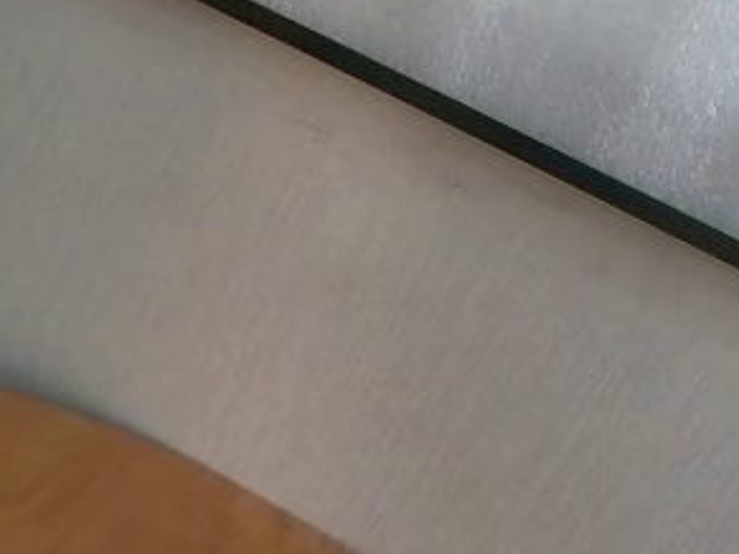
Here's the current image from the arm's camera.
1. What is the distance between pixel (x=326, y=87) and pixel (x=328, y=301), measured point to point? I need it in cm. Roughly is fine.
~11 cm.
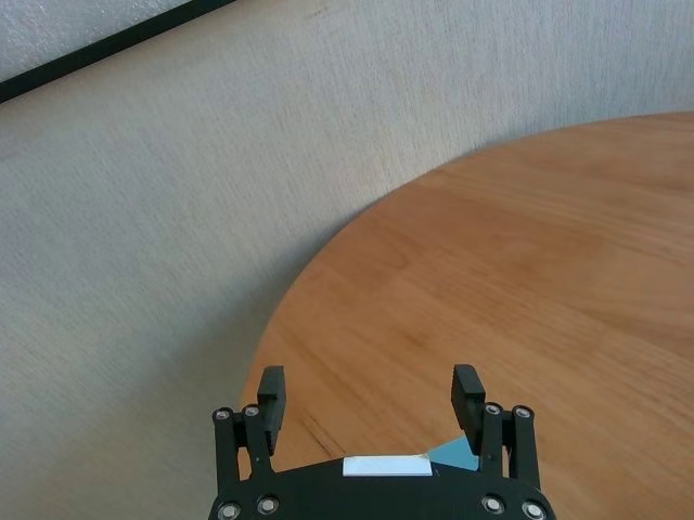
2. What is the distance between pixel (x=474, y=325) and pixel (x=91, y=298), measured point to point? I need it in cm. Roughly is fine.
~38 cm.
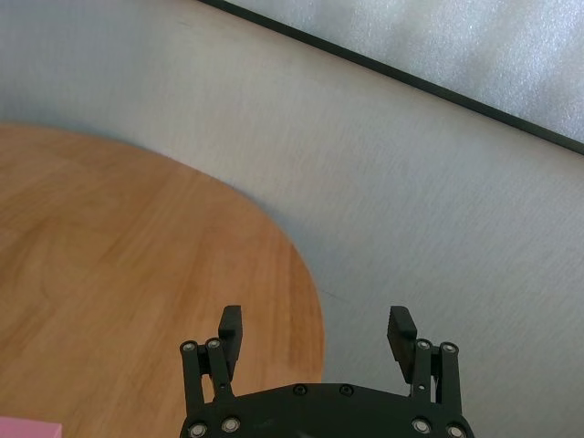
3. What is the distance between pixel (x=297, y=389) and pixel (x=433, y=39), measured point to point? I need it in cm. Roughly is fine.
~44 cm.
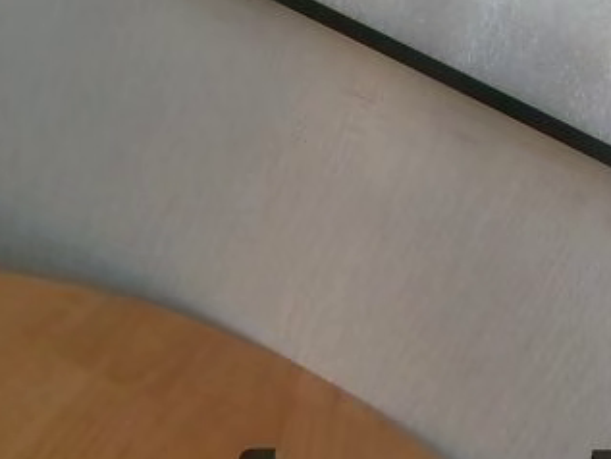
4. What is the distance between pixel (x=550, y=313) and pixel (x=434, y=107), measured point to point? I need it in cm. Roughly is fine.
~16 cm.
